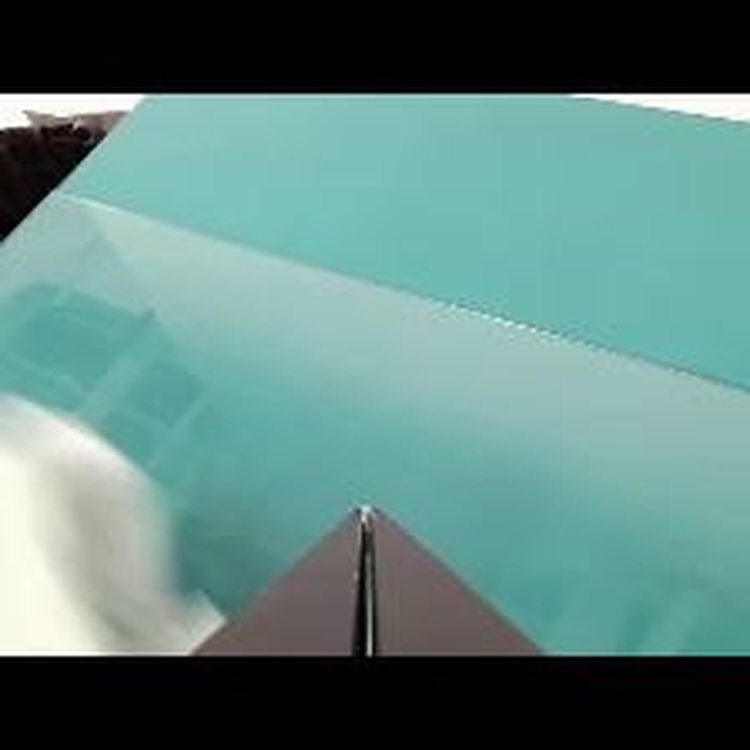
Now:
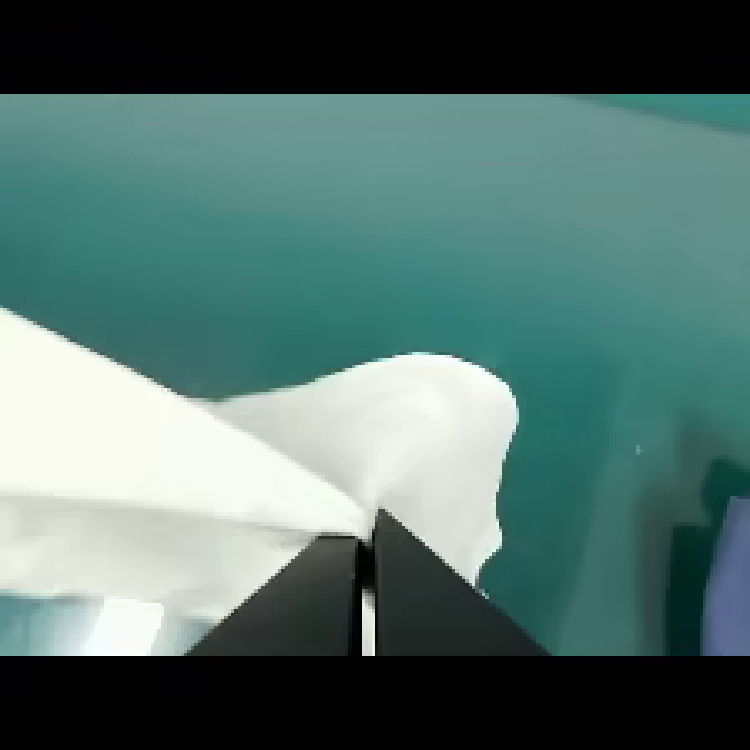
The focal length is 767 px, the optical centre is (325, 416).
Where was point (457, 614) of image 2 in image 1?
on the gripper
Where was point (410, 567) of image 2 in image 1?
on the gripper
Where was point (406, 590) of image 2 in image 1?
on the gripper
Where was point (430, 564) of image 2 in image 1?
on the gripper
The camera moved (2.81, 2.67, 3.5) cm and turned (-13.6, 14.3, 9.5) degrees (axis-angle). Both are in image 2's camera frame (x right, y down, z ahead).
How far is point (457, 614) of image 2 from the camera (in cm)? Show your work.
In image 1: it moves with the camera, so can't triangulate
Depth by eye ≈ 11.8 cm
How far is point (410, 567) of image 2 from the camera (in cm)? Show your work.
In image 1: it moves with the camera, so can't triangulate
Depth by eye ≈ 14.0 cm
